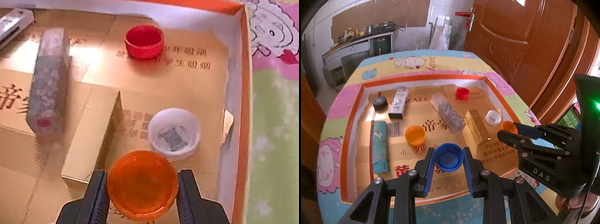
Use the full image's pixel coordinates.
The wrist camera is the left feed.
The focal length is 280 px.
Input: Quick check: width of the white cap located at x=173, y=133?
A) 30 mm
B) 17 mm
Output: A
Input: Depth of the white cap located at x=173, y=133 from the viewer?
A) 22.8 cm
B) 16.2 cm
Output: B
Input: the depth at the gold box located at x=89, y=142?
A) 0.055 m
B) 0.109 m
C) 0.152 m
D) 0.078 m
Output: C
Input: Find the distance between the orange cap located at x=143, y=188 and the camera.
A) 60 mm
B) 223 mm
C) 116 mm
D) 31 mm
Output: C
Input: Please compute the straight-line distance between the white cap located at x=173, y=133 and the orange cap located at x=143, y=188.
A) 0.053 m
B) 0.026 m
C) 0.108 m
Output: A
